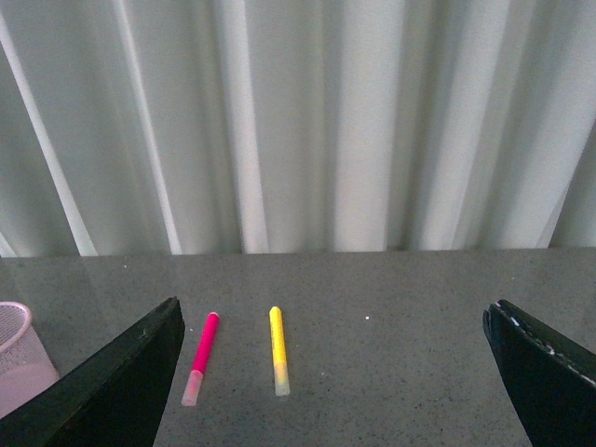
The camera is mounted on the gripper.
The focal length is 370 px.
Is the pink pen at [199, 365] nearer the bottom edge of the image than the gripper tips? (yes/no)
yes
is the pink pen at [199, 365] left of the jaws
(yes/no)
yes
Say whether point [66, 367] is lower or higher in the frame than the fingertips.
lower
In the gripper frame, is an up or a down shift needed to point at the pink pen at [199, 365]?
down
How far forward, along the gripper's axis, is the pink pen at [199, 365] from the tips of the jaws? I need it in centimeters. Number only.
21.7
